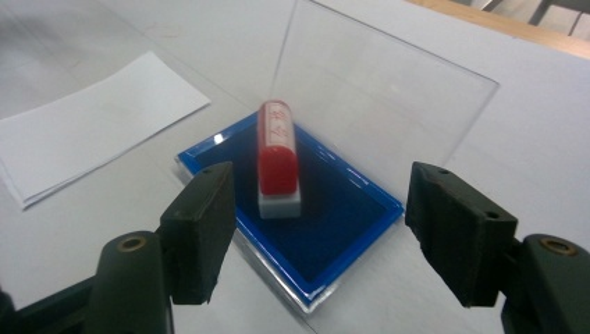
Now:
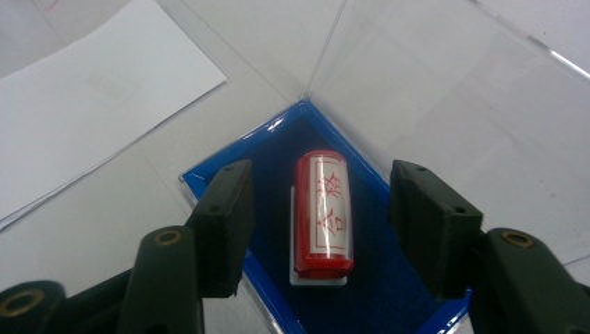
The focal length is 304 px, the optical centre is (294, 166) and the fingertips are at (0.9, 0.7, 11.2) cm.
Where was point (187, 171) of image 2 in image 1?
[181, 152]
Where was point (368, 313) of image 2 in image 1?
[320, 232]
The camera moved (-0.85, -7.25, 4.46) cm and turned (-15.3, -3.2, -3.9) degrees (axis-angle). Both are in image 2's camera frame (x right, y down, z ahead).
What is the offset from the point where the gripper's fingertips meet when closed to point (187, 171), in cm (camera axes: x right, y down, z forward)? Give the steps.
In image 1: (181, 152)
Lens distortion: small
With the camera's turn undone = (181, 152) rotated by (15.3, 3.2, 3.9) degrees = (199, 61)
Disparity in y = 61 - 171 = -110 px
Pixels from centre = 61 - 166 = -105 px
Depth = (focal length * move down - pixels from centre * move ahead) / disparity = (304 * (-7.25) - (-105) * 4.46) / (-110) = (-2204 - (-468.3)) / (-110) = -1735.7 / (-110) = 15.8 cm
Right of the camera = (x - centre x) * depth / focal length = (187 - 294) * 15.8 / 304 = -5.6 cm
Down from the camera = (y - centre y) * depth / focal length = (171 - 166) * 15.8 / 304 = 0.3 cm
From the fingertips = (right, down, depth) - fingertips = (-5.6, 0.3, 15.8) - (0.9, 0.7, 11.2) = (-6.5, -0.4, 4.6) cm
If I closed now, would that point be between the fingertips? no
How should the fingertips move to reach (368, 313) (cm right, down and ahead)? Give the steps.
In image 1: (320, 232)
Lens distortion: small
With the camera's turn undone = (320, 232) rotated by (15.3, 3.2, 3.9) degrees = (335, 152)
Disparity in y = 152 - 313 = -161 px
Pixels from centre = 152 - 166 = -14 px
Depth = (focal length * move down - pixels from centre * move ahead) / disparity = (304 * (-7.25) - (-14) * 4.46) / (-161) = (-2204 - (-62.44)) / (-161) = -2141.56 / (-161) = 13.3 cm
Right of the camera = (x - centre x) * depth / focal length = (368 - 294) * 13.3 / 304 = 3.2 cm
Down from the camera = (y - centre y) * depth / focal length = (313 - 166) * 13.3 / 304 = 6.4 cm
From the fingertips = (right, down, depth) - fingertips = (3.2, 6.4, 13.3) - (0.9, 0.7, 11.2) = (2.3, 5.7, 2.1) cm
If I closed now, would that point be between the fingertips? no
